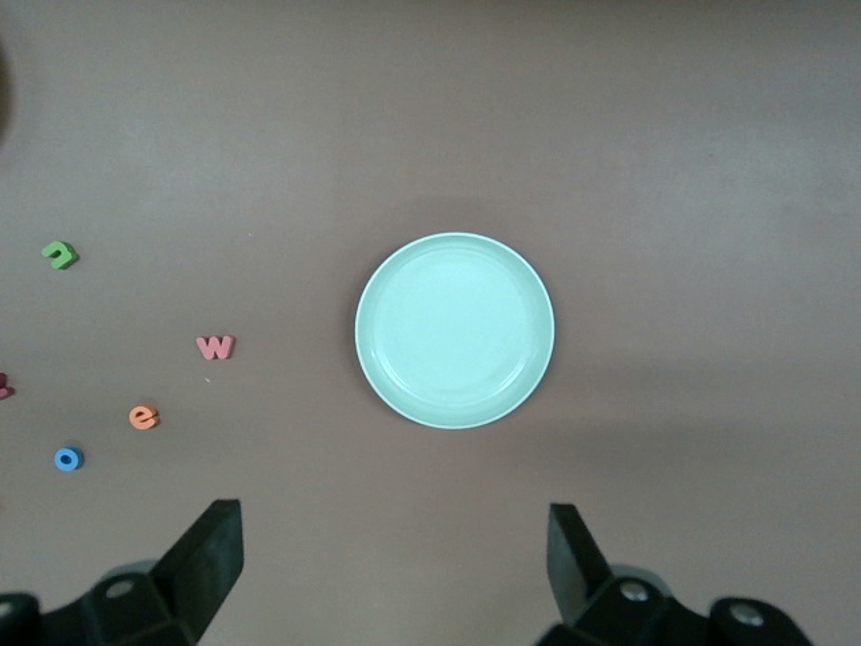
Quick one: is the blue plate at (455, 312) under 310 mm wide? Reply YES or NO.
YES
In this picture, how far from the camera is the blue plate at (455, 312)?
537 mm
